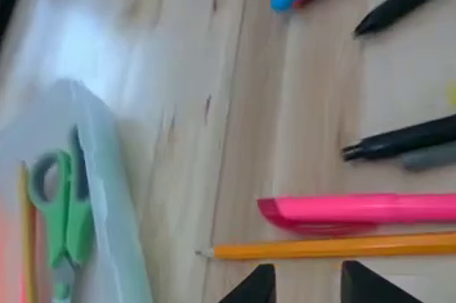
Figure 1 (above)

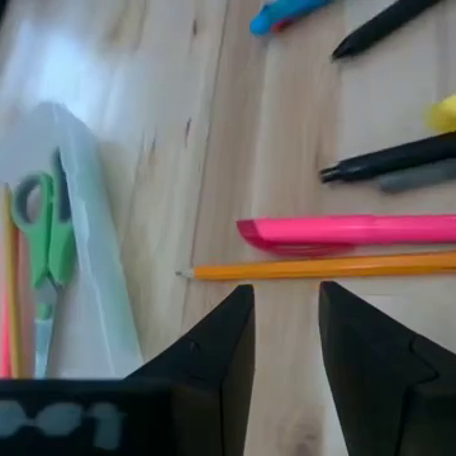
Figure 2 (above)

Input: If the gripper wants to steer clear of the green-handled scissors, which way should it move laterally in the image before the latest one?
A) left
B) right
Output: B) right
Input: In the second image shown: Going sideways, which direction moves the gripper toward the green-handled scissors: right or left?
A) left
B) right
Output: A) left
